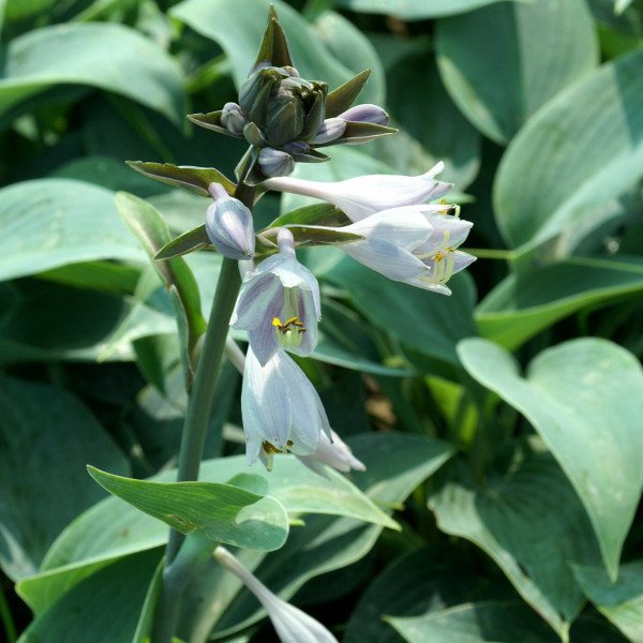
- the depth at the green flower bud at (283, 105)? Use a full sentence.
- The green flower bud at (283, 105) has a depth from the camera of 319mm.
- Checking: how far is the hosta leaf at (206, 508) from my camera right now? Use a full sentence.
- The camera sees the hosta leaf at (206, 508) at a depth of 368mm.
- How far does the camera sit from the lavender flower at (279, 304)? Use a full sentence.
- Looking through the camera, the lavender flower at (279, 304) is about 326mm away.
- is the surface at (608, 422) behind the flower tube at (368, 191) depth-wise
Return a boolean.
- true
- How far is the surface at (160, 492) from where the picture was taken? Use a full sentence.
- In this image, the depth of the surface at (160, 492) is roughly 360mm.
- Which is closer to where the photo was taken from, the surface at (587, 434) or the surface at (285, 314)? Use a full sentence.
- Out of the surface at (587, 434) and the surface at (285, 314), closest to the camera is the surface at (285, 314).
